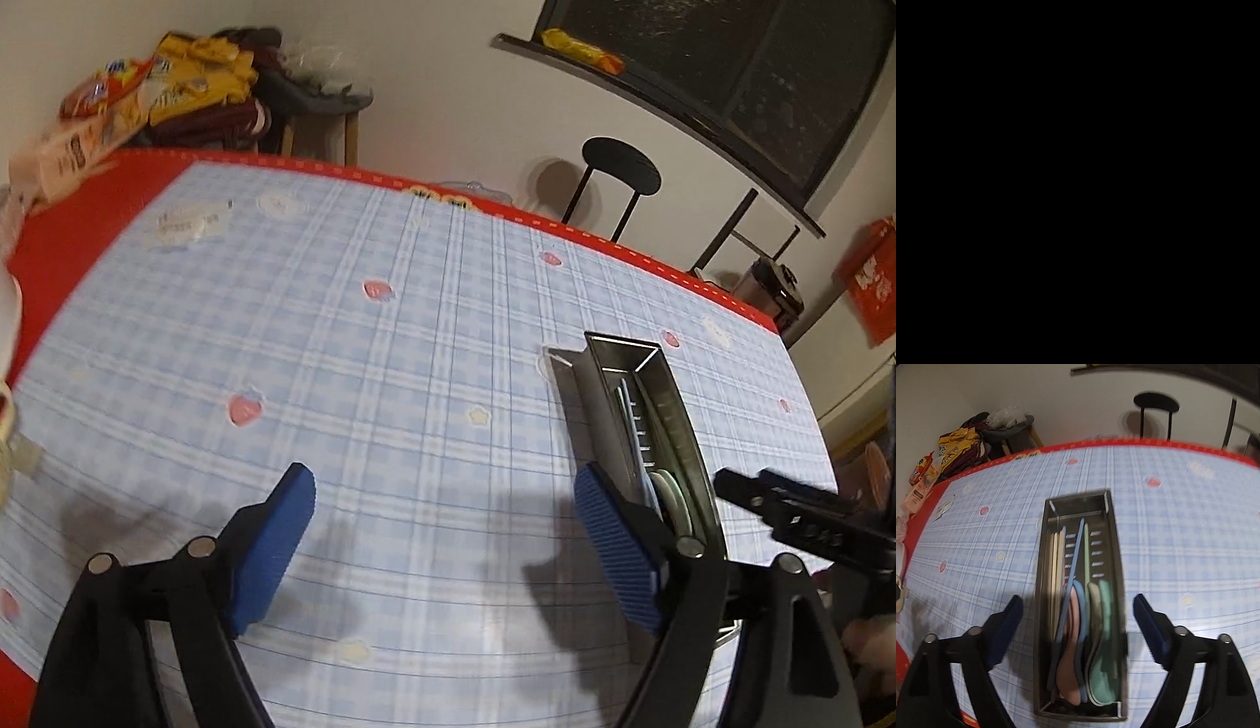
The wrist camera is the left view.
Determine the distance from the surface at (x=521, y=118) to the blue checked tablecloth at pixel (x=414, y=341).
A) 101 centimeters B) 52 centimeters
A)
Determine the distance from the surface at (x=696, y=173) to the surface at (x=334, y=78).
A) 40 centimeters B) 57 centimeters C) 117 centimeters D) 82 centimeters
C)
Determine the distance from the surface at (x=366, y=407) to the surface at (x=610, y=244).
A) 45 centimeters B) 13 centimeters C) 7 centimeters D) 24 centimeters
A)
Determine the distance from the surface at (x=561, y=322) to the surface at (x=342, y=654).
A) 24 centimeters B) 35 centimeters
B)
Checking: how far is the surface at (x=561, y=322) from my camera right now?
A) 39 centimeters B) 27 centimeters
A)
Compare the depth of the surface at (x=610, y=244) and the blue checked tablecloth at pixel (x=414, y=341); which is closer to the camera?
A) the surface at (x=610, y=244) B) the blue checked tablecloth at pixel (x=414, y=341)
B)
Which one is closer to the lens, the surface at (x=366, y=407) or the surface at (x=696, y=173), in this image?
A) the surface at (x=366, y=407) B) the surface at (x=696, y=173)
A)
